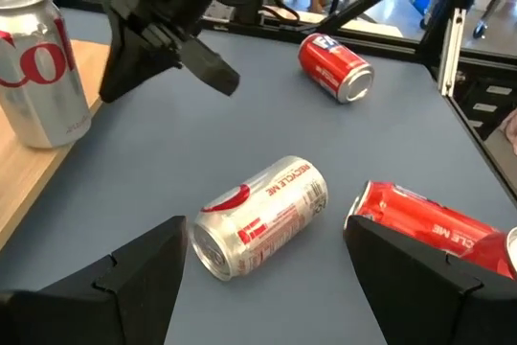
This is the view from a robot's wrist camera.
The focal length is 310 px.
Operator: Suppose the frame gets spun around a half turn. Would the silver-and-red can at pixel (247, 223) then be to the left or right of the silver can at pixel (12, 29)?
Robot: left
Operator: Passing an item from the spot of the silver can at pixel (12, 29) to the spot of the silver-and-red can at pixel (247, 223), which image direction does it move: right or left?
Robot: right
Operator: If the arm reached for the image centre instead of the silver-red can at pixel (506, 253), which way would it be off from the silver-red can at pixel (506, 253), right or left?
Robot: left
Operator: Scanning the image from left to right, would you reach the silver-red can at pixel (506, 253) after or before the gripper?
Robot: after
